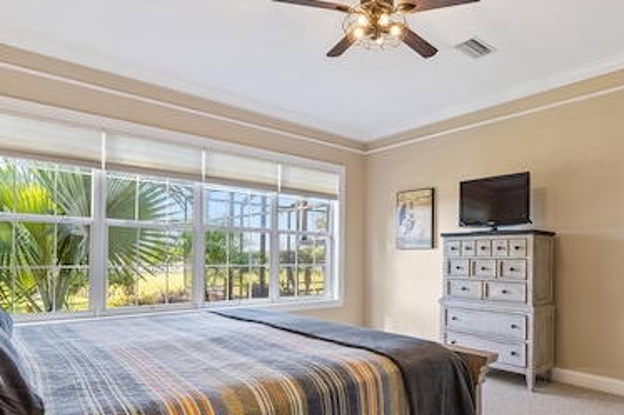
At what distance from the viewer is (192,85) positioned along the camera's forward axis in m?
4.60

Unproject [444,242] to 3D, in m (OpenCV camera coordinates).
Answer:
(1.39, 0.37, 4.24)

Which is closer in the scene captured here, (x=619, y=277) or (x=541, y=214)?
(x=619, y=277)

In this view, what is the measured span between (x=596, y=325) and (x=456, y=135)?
8.17 feet

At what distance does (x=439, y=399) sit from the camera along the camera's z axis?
1.65 m

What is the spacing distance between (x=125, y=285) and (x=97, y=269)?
279mm

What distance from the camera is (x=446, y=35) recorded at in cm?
327

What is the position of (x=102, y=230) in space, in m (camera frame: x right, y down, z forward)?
(-1.78, 0.24, 4.13)

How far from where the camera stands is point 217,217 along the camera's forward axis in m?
4.78

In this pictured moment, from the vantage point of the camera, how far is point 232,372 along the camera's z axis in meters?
1.54

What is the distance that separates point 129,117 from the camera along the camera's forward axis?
432 cm

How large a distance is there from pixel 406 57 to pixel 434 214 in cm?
189

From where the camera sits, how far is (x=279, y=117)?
203 inches

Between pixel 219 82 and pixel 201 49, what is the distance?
65 cm

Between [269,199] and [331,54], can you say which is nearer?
[331,54]

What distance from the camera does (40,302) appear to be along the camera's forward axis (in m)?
3.88

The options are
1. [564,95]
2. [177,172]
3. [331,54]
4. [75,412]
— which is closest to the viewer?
[75,412]

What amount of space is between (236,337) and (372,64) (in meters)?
2.67

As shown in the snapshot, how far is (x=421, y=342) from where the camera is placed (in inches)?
75.1

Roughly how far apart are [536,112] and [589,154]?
0.69m

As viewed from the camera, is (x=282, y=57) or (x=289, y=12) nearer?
(x=289, y=12)

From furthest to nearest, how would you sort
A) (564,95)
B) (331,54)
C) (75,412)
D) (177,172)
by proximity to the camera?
(177,172)
(564,95)
(331,54)
(75,412)

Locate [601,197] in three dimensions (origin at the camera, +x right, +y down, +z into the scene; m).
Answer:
(2.55, -0.10, 3.41)
